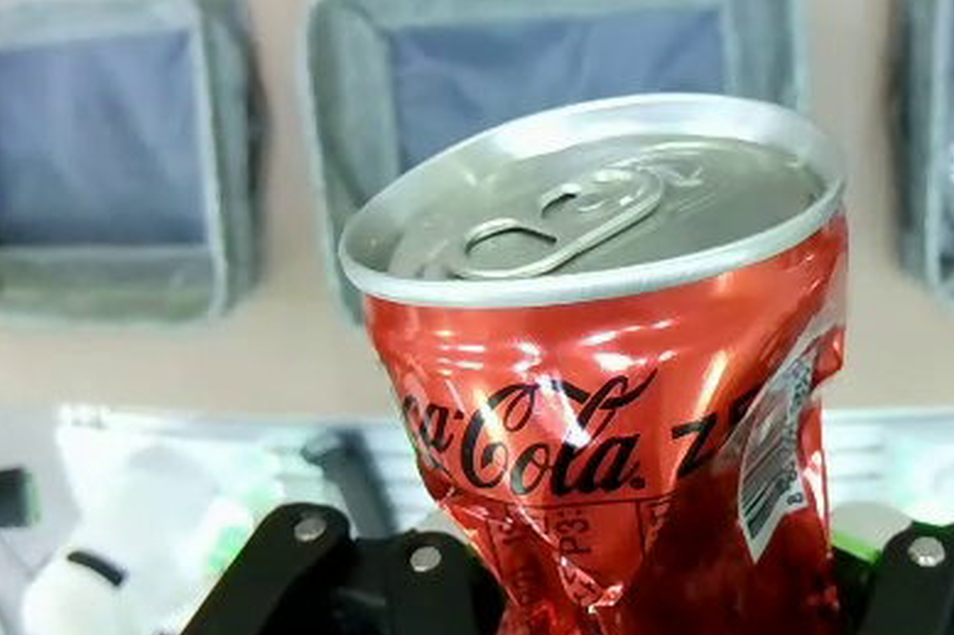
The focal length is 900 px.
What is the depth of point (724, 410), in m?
0.10
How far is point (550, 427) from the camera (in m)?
0.10
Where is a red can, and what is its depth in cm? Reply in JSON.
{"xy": [614, 418], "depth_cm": 9.8}
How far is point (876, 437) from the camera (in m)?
0.80
